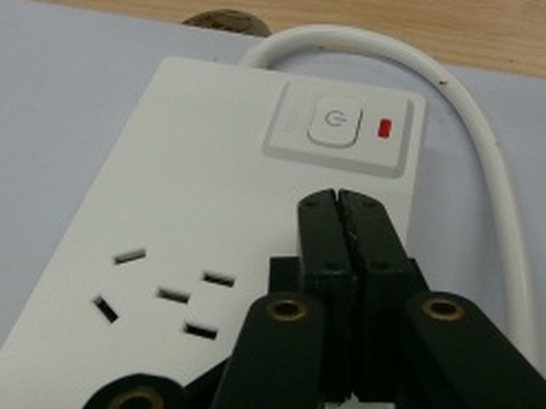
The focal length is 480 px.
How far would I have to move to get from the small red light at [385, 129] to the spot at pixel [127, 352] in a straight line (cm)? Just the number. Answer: 8.6
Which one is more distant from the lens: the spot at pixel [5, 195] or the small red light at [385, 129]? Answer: spot at pixel [5, 195]
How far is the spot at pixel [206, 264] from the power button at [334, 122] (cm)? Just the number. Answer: 5.3
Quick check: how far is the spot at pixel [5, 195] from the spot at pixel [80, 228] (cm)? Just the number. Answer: 5.5
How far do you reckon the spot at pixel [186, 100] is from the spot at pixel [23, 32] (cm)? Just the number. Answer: 10.9
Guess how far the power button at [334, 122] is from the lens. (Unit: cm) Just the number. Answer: 13.3
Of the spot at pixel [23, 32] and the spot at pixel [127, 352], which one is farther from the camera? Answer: spot at pixel [23, 32]
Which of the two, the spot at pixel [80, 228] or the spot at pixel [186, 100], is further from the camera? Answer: spot at pixel [186, 100]
